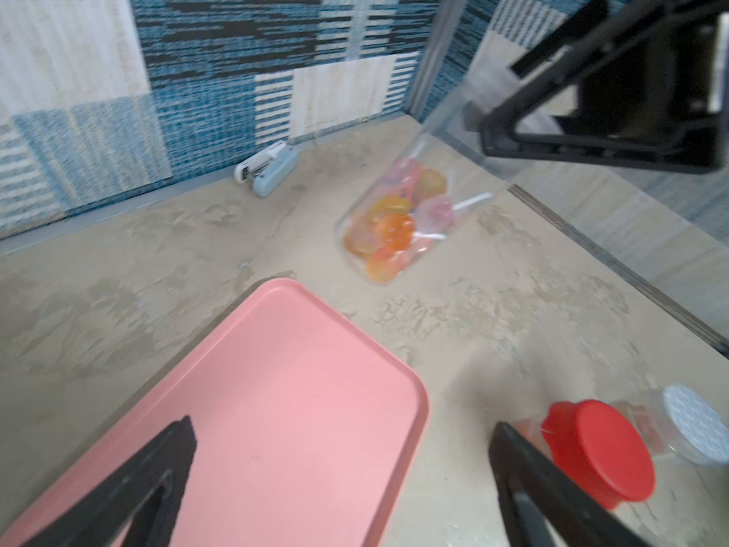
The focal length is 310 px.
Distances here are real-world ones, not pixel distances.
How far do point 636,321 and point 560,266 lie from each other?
127 millimetres

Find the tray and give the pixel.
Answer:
[279,379]

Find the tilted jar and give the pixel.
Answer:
(421, 208)

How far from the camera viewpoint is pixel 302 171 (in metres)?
0.49

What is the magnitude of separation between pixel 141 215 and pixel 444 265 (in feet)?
1.34

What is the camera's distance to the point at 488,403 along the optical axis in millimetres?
354

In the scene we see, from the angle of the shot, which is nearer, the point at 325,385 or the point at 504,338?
the point at 325,385

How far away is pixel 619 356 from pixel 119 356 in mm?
607

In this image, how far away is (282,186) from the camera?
18.04 inches

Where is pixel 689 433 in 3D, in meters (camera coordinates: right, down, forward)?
(0.245, 0.113, 0.255)

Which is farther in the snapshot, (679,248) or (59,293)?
(679,248)

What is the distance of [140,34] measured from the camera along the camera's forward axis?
11.50 inches

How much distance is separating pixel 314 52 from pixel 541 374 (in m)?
0.53

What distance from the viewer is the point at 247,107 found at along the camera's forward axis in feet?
1.44

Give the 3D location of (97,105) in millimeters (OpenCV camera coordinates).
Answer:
(-285, -169, 301)

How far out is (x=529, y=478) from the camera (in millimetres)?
87

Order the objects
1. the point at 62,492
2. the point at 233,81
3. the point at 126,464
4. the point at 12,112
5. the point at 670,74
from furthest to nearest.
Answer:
the point at 233,81
the point at 12,112
the point at 62,492
the point at 670,74
the point at 126,464

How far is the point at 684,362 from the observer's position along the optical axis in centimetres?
48.5

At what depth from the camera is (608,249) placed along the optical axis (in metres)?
0.60
